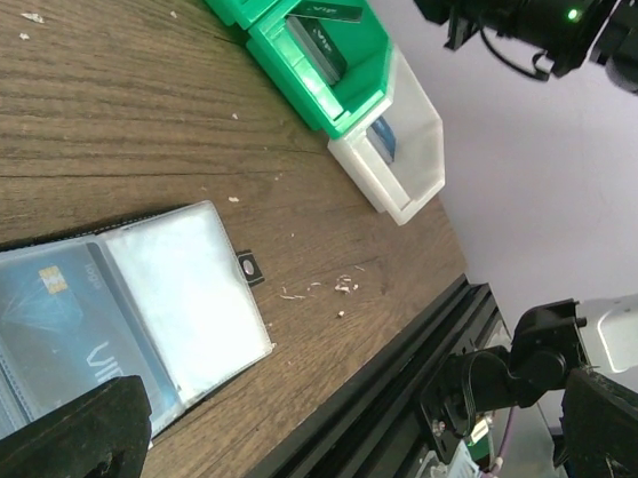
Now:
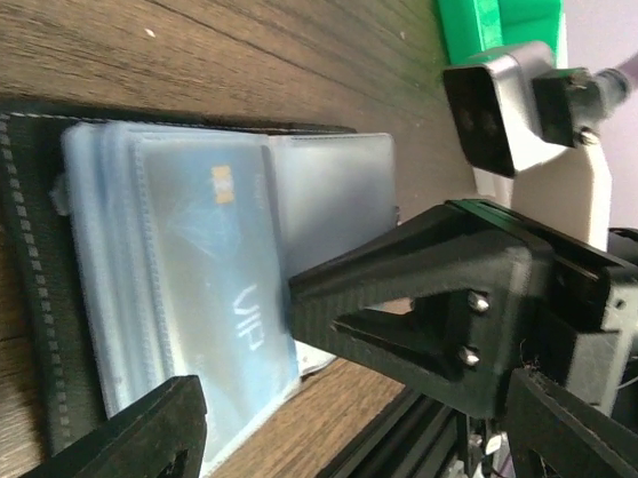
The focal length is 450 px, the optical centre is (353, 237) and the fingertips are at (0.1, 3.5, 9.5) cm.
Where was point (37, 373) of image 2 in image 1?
out of view
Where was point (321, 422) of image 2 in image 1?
[229, 439]
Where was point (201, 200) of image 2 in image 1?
[33, 295]
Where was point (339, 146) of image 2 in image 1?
[167, 222]
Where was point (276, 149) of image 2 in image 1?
[104, 242]
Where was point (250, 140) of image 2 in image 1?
[75, 242]
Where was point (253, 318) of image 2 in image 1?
[110, 366]
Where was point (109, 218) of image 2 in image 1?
out of view
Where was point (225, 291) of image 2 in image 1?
[75, 352]
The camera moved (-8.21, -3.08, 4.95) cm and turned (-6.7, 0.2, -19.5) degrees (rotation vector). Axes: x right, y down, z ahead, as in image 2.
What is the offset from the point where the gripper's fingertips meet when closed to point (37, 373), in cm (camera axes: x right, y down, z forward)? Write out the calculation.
Same point in image 1: out of view, so can't triangulate
Estimated depth ≈ 9.9 cm
Right of the camera = (x - centre x) · depth / focal length = (37 - 353) · 9.9 / 450 = -7.0 cm
Down from the camera = (y - centre y) · depth / focal length = (373 - 237) · 9.9 / 450 = 3.0 cm
Offset = (right, down, depth) - fingertips = (-7.0, 3.0, 9.9) - (0.1, 3.5, 9.5) = (-7.1, -0.5, 0.4) cm
Between the fingers? no
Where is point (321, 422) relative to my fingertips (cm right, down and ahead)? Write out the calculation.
Same point in image 1: (229, 439)
Lens distortion: small
Corrected for the turn = (229, 439) rotated by (6.7, -0.2, 19.5) degrees = (183, 330)
Disparity in x = 183 - 321 = -138 px
Pixels from centre = 183 - 353 = -170 px
Depth = (focal length · move right - pixels from centre · move ahead) / disparity = (450 · (-8.21) - (-170) · 4.95) / (-138) = (-3694.5 - (-841.5)) / (-138) = -2853 / (-138) = 20.7 cm
Right of the camera = (x - centre x) · depth / focal length = (321 - 353) · 20.7 / 450 = -1.5 cm
Down from the camera = (y - centre y) · depth / focal length = (422 - 237) · 20.7 / 450 = 8.5 cm
Offset = (right, down, depth) - fingertips = (-1.5, 8.5, 20.7) - (0.1, 3.5, 9.5) = (-1.6, 5.0, 11.2) cm
Between the fingers? no
